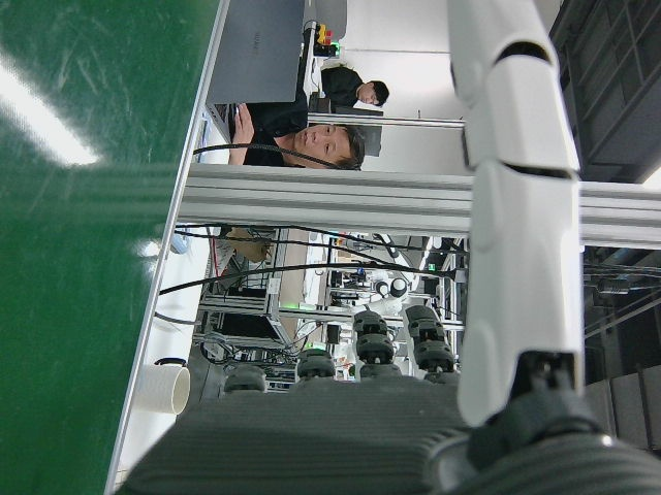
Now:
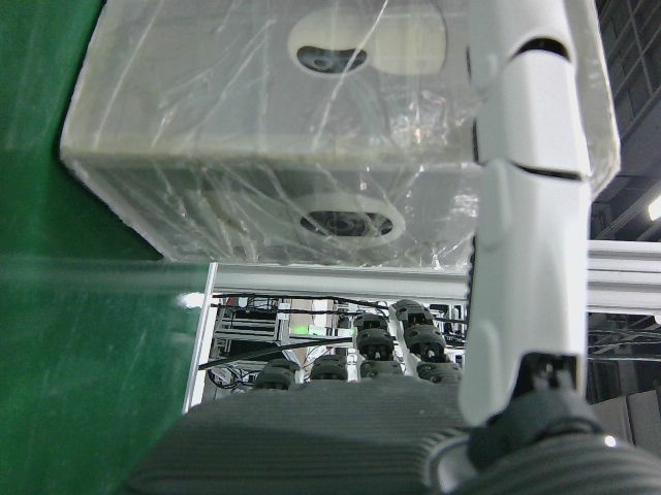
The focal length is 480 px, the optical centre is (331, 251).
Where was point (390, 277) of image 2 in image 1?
[348, 210]
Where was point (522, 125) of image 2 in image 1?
moved
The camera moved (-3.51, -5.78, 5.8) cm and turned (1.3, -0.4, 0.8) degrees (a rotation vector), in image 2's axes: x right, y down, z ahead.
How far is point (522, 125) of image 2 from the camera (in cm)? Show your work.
In image 1: it moved, so can't triangulate
Estimated depth ~ 9.1 cm
